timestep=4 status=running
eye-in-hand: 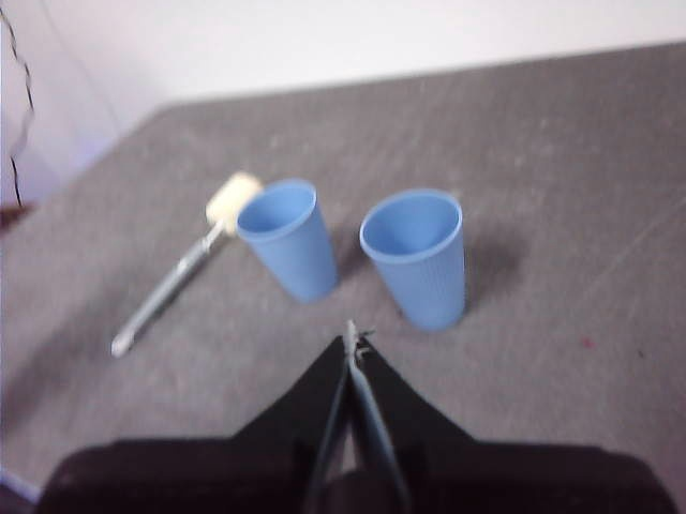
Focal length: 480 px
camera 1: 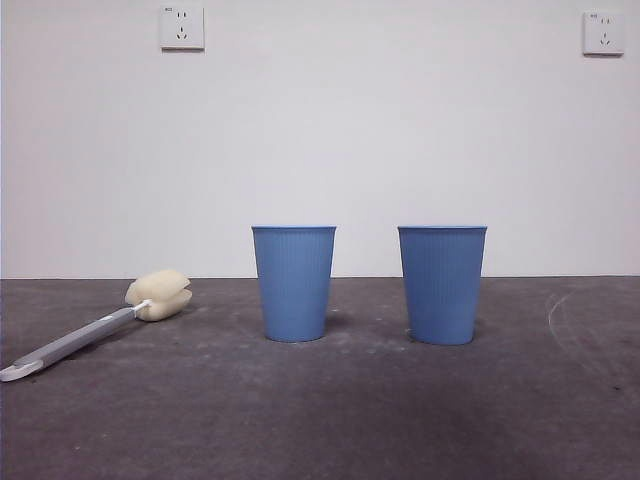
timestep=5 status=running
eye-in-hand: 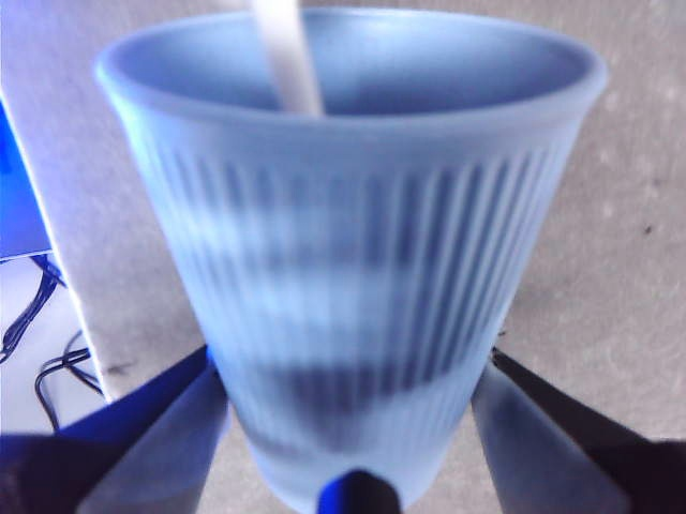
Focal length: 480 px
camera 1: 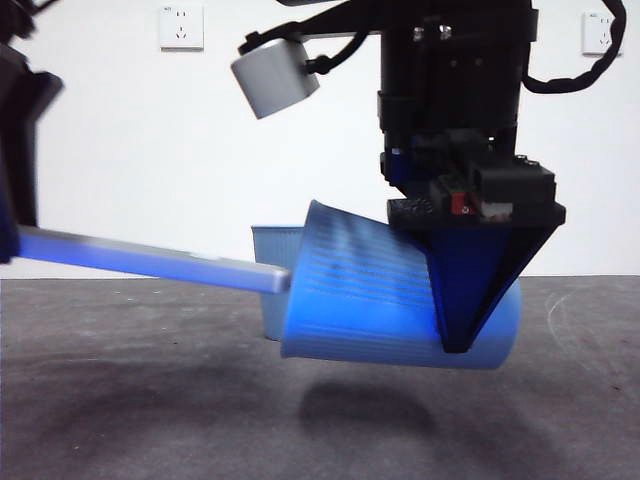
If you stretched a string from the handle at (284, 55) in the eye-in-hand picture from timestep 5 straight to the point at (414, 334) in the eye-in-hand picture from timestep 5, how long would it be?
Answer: 2.8 inches
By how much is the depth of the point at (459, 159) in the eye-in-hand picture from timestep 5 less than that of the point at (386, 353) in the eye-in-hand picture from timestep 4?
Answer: 14.5 inches
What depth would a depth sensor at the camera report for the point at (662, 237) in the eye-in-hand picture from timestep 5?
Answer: 9.5 inches
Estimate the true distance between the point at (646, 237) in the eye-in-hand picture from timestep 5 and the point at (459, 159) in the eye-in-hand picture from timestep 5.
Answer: 8.7 inches
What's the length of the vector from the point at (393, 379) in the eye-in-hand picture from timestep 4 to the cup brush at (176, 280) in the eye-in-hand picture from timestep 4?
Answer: 20.9 inches
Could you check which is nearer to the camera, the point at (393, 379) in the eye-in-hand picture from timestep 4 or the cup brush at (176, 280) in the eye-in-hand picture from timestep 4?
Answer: The point at (393, 379) in the eye-in-hand picture from timestep 4
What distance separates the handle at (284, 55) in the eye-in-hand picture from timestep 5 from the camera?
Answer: 4.3 inches
